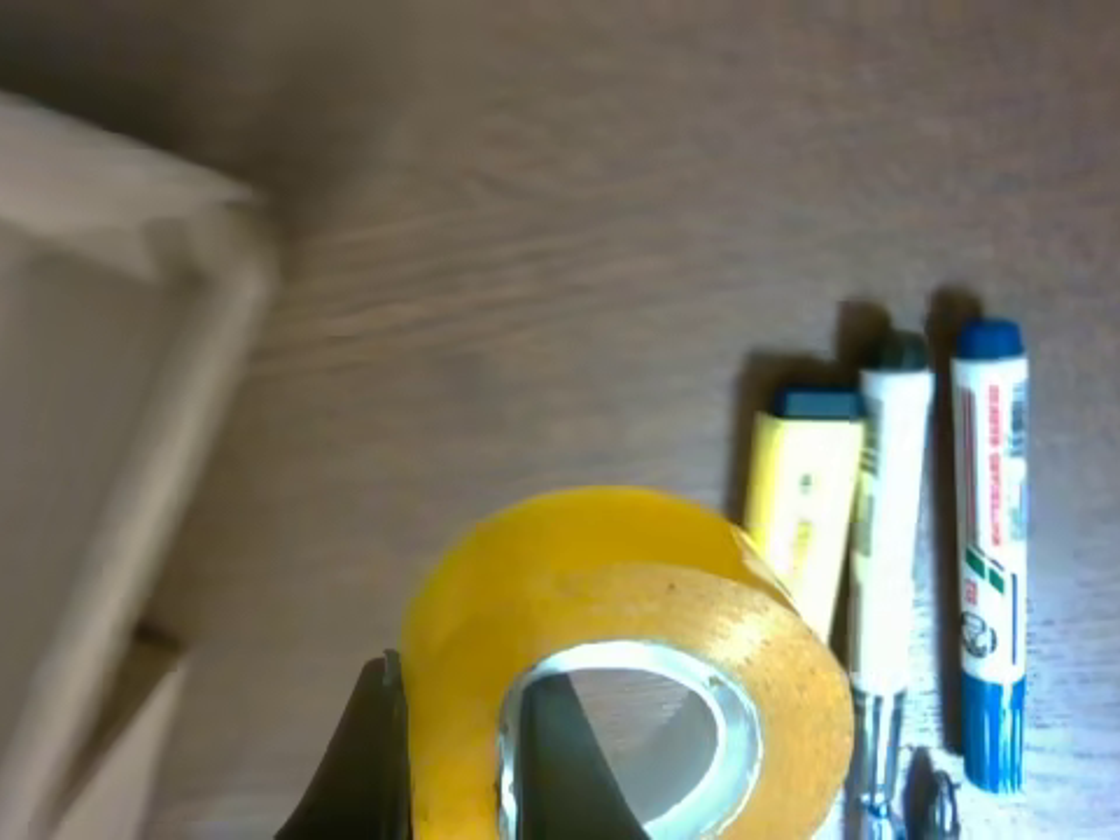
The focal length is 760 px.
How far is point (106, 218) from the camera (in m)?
0.20
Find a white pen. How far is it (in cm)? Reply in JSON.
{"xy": [899, 381], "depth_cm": 18.9}
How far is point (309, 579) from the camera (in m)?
0.23
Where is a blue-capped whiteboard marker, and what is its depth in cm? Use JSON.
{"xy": [992, 372], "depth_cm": 18.7}
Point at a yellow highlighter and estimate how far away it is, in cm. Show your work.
Pixel: (810, 430)
Edge pixels: (746, 499), (850, 515)
Size in the image = sqrt((850 - 746)^2 + (515 - 499)^2) = 105 px
Actual size ≈ 2.7 cm
Depth = focal length * actual size / size in the image = 760 * 2.7 / 105 = 19.5 cm
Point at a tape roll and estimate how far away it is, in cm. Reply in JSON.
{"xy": [598, 568], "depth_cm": 8.2}
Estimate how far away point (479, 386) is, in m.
0.21
